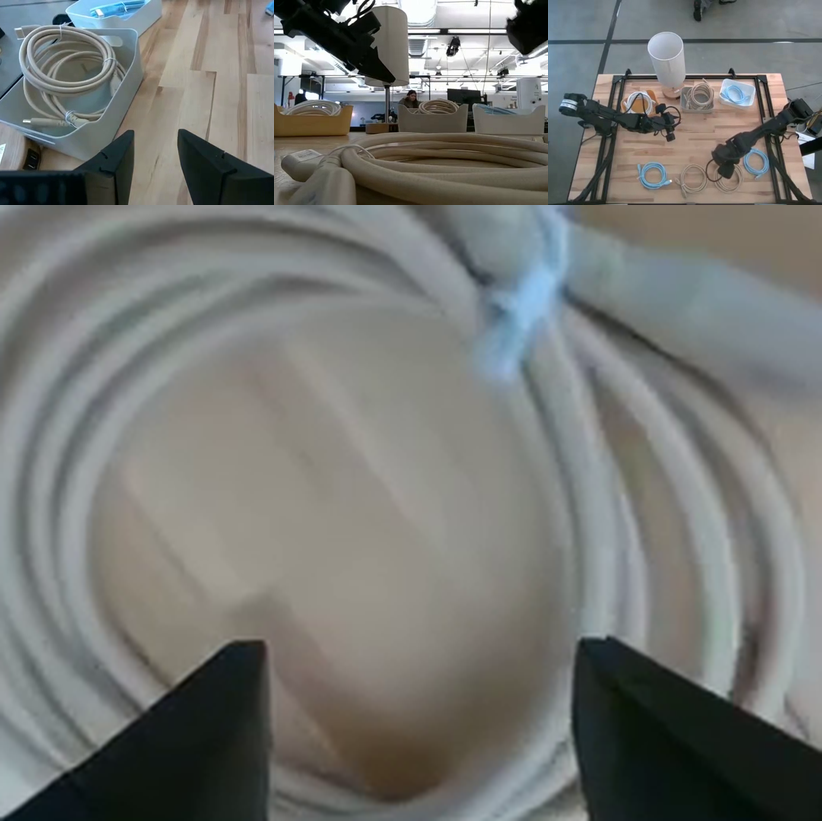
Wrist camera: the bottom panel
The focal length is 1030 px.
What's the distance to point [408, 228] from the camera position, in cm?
13.3 centimeters.

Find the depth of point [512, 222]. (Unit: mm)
128 millimeters.

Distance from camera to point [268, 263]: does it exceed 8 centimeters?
Yes.

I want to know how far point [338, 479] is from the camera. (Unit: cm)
17.7 centimeters.

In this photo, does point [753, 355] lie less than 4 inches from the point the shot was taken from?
No.

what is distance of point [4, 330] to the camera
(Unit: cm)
17.2 centimeters.

